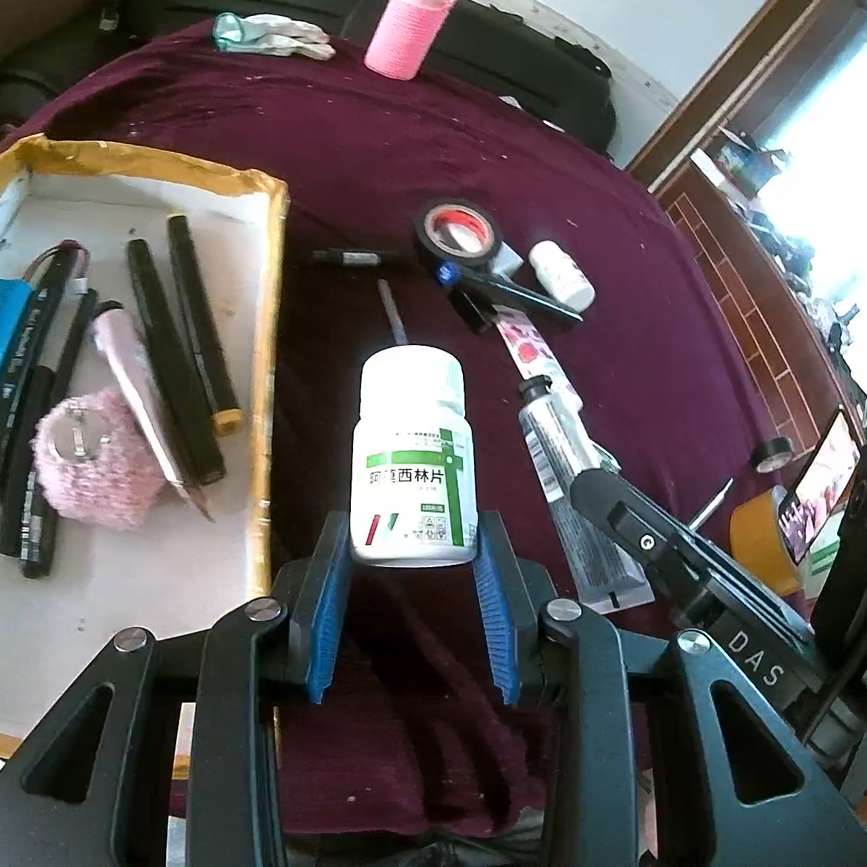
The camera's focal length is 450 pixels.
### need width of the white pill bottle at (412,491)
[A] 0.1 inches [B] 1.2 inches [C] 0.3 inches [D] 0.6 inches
B

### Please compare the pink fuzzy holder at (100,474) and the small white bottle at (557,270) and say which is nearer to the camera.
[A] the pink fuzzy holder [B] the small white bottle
A

